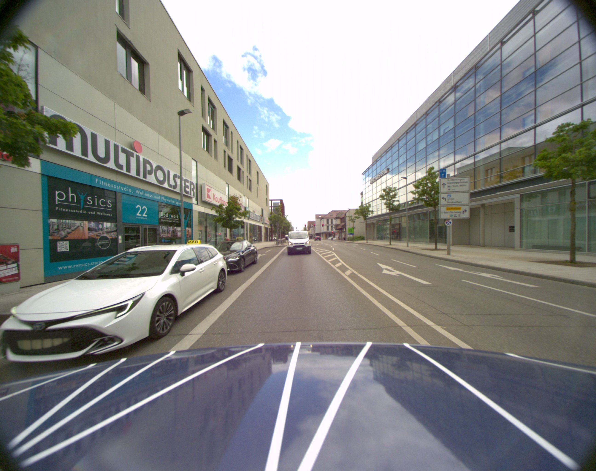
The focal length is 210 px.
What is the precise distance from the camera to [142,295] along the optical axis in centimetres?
318

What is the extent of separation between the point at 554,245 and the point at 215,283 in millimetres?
20745

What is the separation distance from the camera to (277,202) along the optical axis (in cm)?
6327

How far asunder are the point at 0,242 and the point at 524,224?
2691 centimetres

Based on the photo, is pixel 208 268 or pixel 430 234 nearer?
pixel 208 268

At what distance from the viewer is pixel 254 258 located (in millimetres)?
11789

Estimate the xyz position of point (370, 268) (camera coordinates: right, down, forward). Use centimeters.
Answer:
(352, 151, 1031)

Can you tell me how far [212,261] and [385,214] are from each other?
38.7 meters

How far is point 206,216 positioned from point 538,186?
25.4 metres

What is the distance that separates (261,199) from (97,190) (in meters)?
39.3

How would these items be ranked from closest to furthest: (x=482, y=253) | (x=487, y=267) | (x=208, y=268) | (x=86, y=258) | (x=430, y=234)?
(x=208, y=268)
(x=86, y=258)
(x=487, y=267)
(x=482, y=253)
(x=430, y=234)

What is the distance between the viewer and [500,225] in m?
19.0

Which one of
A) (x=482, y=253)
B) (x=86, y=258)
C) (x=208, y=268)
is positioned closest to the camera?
(x=208, y=268)

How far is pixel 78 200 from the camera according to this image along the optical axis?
813 cm

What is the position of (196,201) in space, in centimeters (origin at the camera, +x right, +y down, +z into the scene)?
(-891, -311, 1814)

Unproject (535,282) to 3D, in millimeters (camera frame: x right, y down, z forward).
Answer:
(8488, 1605, 7503)

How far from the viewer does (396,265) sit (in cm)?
1136

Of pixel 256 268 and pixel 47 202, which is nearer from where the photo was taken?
pixel 47 202

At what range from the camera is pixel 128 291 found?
10.7 ft

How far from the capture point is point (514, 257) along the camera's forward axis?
1318cm

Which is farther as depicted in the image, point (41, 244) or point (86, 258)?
point (86, 258)

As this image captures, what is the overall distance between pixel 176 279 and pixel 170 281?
10 centimetres

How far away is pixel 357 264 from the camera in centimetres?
1147
